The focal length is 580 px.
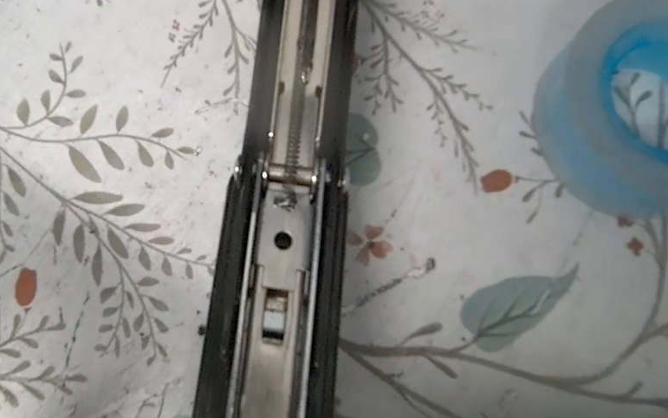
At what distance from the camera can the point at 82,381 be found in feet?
0.469

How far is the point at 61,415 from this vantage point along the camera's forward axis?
140mm

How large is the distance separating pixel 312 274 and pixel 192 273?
1.65 inches

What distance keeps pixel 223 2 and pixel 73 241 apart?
0.257 feet

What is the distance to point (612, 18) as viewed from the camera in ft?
0.518

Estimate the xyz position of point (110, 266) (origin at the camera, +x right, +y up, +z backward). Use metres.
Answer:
(-0.061, -0.015, -0.150)

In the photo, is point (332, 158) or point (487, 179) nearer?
point (332, 158)

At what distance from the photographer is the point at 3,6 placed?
16.3 cm

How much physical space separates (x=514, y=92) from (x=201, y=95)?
0.087 m

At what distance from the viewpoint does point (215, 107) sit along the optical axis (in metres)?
0.163

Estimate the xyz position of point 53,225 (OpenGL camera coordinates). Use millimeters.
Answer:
(-78, -4, -151)

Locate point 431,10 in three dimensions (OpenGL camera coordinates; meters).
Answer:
(0.026, 0.053, -0.176)

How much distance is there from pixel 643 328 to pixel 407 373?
2.36 inches

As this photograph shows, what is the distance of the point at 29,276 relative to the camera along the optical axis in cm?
14.7

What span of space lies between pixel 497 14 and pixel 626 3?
3.2 cm

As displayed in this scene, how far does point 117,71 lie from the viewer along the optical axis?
0.162 m

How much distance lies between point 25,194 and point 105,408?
2.34 inches

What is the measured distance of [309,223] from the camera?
130 millimetres

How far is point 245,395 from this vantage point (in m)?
0.119

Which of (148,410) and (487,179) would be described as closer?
(148,410)
